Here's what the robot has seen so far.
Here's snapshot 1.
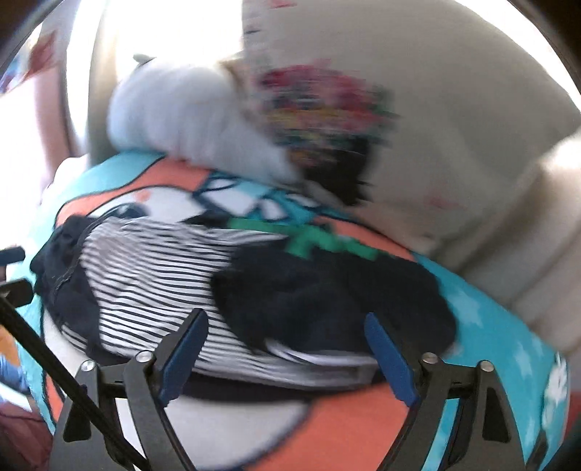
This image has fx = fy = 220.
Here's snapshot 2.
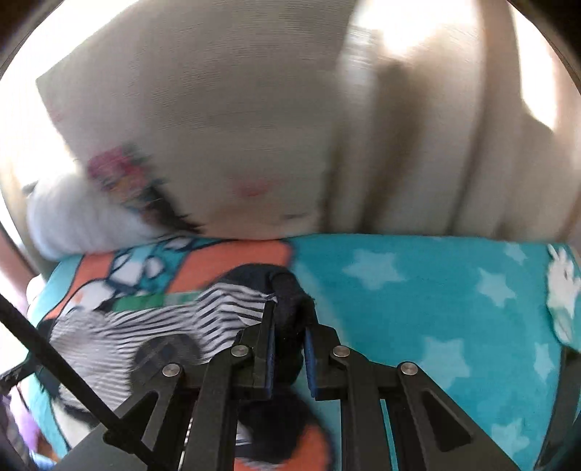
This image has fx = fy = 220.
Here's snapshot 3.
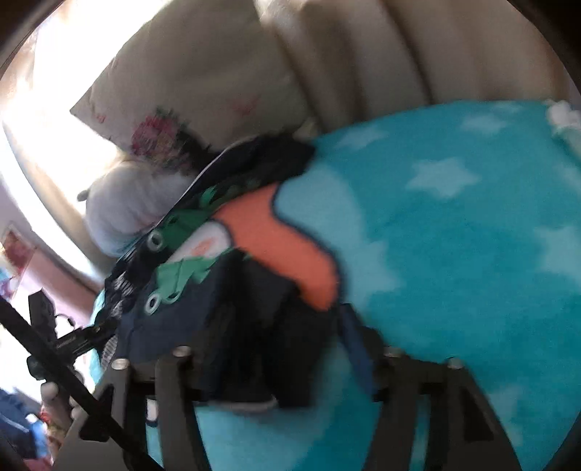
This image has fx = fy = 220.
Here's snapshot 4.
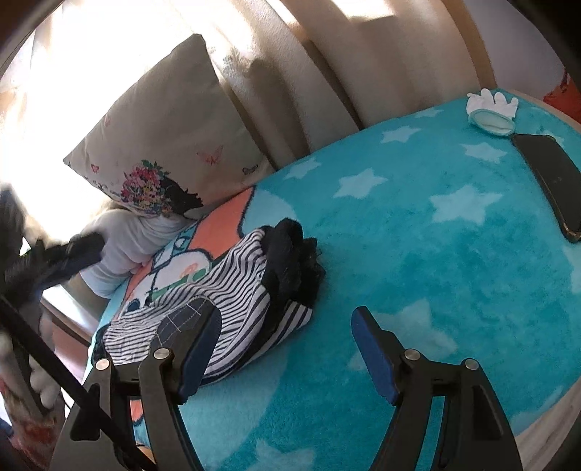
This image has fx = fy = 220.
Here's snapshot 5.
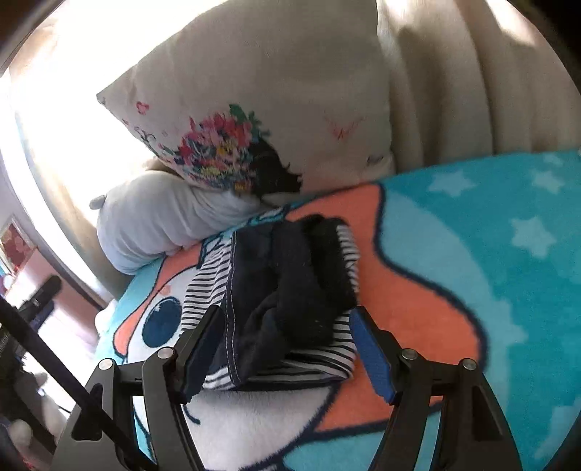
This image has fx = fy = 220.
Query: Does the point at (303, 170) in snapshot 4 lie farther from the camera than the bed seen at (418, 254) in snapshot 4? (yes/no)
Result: Yes.
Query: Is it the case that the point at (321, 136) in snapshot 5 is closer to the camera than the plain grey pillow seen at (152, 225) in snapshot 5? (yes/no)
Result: Yes.
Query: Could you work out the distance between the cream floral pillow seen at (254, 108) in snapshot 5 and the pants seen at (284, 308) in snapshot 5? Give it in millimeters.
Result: 176 millimetres.
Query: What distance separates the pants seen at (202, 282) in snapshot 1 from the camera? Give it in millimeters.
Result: 170 millimetres.
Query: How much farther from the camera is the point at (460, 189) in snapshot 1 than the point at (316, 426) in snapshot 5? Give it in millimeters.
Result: 37 millimetres.
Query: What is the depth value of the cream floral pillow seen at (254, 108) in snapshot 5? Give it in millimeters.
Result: 178 millimetres.
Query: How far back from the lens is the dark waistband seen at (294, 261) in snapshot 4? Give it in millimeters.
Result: 137 millimetres.
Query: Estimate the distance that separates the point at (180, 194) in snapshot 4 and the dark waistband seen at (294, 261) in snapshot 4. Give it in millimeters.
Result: 294 millimetres.
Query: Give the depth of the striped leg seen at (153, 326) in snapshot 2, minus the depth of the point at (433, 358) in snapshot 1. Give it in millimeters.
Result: 116 millimetres.
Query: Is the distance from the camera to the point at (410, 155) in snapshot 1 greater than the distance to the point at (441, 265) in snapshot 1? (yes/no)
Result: No.
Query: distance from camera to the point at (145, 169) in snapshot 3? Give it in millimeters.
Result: 354 millimetres.
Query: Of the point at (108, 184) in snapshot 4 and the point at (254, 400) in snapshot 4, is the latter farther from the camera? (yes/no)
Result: No.
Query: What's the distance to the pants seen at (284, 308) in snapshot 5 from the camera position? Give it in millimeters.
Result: 136 millimetres.
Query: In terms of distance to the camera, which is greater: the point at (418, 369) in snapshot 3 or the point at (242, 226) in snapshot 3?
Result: The point at (242, 226) in snapshot 3.
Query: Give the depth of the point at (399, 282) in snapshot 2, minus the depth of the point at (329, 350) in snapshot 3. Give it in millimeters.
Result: 72 millimetres.
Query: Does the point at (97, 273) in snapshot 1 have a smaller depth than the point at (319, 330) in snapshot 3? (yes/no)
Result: No.
